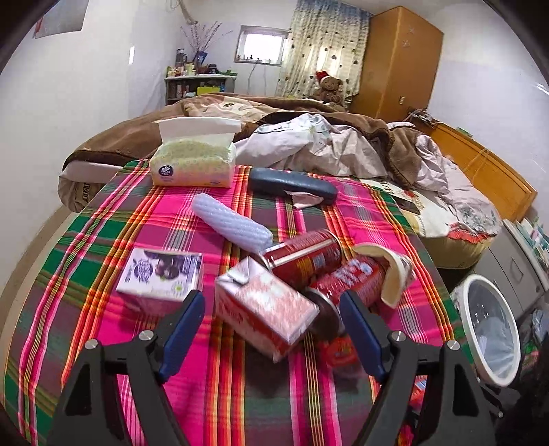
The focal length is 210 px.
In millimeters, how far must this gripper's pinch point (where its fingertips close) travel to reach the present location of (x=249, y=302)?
18

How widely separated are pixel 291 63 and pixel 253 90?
56.8 cm

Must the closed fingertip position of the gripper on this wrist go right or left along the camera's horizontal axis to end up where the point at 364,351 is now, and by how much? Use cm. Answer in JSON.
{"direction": "right", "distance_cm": 3.8}

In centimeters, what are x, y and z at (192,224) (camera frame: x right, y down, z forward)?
(-10.1, -1.6, 25.8)

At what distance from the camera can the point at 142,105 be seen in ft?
4.539

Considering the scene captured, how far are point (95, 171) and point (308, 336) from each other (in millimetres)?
621

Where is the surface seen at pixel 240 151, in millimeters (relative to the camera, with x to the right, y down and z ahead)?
(-76, -208, 482)

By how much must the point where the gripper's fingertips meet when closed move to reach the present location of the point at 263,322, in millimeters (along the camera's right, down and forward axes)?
(-5, 20, -1)

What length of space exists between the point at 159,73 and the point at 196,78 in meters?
0.444

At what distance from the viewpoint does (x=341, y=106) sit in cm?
207.1

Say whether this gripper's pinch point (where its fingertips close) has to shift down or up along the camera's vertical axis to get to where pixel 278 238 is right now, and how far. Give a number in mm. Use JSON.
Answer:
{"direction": "up", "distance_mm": 33}

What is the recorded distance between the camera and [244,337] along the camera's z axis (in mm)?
161

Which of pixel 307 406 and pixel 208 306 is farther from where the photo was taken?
pixel 208 306

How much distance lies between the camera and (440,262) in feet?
2.136

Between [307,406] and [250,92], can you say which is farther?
[250,92]

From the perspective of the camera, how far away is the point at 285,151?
1.809 feet

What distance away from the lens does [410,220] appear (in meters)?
0.606

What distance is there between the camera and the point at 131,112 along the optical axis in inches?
50.24

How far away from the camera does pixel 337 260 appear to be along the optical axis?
0.202 m

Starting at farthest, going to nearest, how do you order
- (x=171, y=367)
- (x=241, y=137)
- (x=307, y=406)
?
(x=241, y=137)
(x=307, y=406)
(x=171, y=367)

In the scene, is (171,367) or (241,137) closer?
(171,367)

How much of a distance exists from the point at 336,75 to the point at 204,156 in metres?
2.519

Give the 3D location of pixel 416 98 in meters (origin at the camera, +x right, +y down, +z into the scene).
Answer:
(1.393, -1.342, 1.350)

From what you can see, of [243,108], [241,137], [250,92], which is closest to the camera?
[241,137]

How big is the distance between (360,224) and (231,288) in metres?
0.250

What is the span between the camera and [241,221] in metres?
0.233

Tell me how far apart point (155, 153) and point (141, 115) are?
180.7cm
